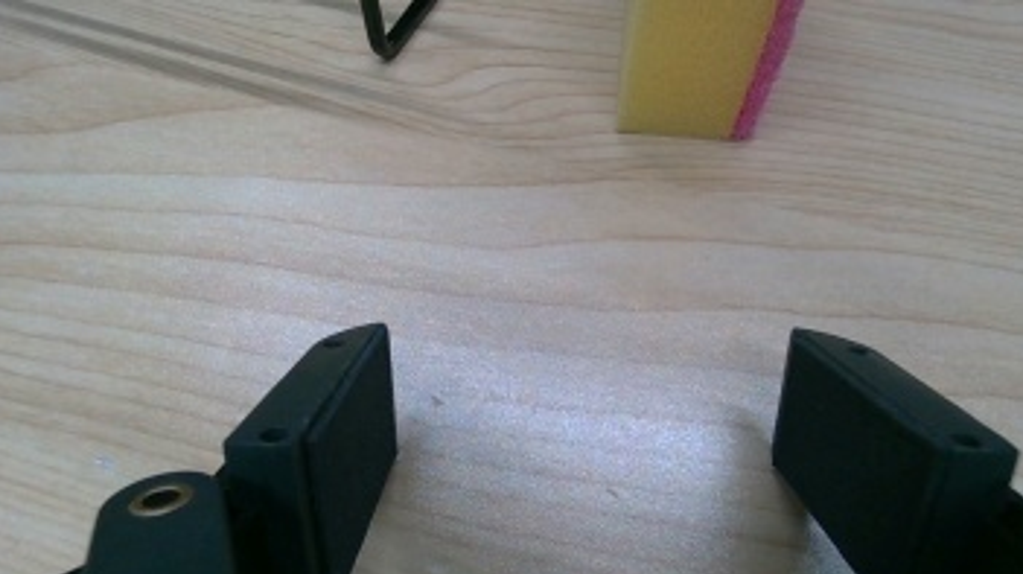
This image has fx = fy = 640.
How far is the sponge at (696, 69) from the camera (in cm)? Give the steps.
Real size ≈ 3.0 cm
Edges: (622, 69), (776, 69)
Size in pixels = 776 - 622 = 154 px
Distance = focal length * real size / size in pixels = 640 * 3.0 / 154 = 12.5 cm
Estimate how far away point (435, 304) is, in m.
0.121
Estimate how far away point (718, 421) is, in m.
0.111
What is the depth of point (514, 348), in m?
0.117
